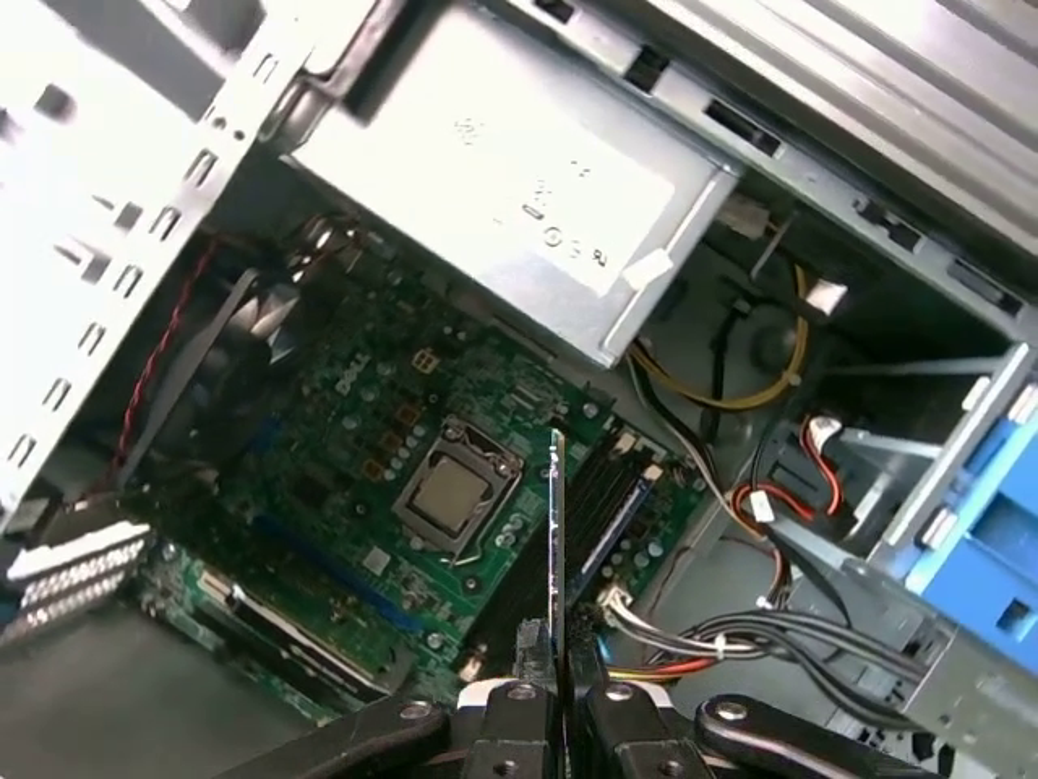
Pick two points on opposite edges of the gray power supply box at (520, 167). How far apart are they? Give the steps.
True size: about 11.6 cm
Opposite edges: (389, 79), (675, 272)
Apparent size = sqrt((675 - 389)^2 + (272 - 79)^2) = 345 px
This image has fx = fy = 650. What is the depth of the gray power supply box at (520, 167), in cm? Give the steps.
Depth = focal length * true size / apparent size = 650 * 11.6 / 345 = 21.9 cm
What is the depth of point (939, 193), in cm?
19.2
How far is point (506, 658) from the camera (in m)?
0.35
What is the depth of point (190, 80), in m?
0.34
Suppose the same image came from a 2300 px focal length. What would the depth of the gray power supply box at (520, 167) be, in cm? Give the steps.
Depth = focal length * true size / apparent size = 2300 * 11.6 / 345 = 77.3 cm
